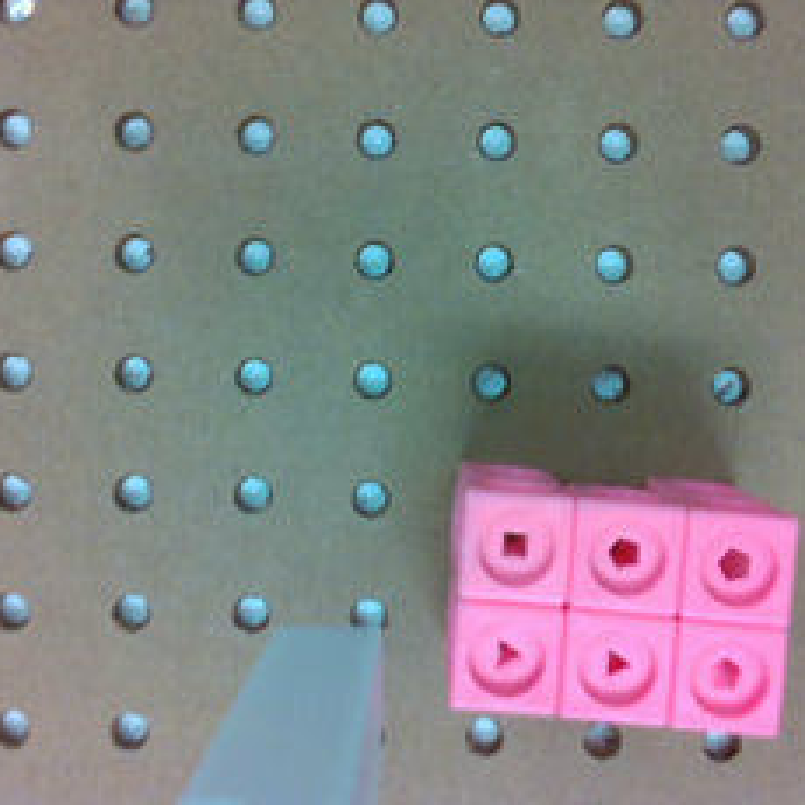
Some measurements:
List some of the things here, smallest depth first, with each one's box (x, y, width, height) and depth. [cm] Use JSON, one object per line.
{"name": "pink plastic block", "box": [560, 609, 116, 119], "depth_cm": 18.8}
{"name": "pink plastic block", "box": [448, 602, 116, 116], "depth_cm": 18.8}
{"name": "pink plastic block", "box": [679, 508, 119, 118], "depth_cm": 18.9}
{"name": "pink plastic block", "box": [668, 620, 120, 118], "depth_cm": 18.9}
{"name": "pink plastic block", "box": [452, 466, 122, 140], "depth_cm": 19.0}
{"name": "pink plastic block", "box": [570, 486, 116, 130], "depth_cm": 19.0}

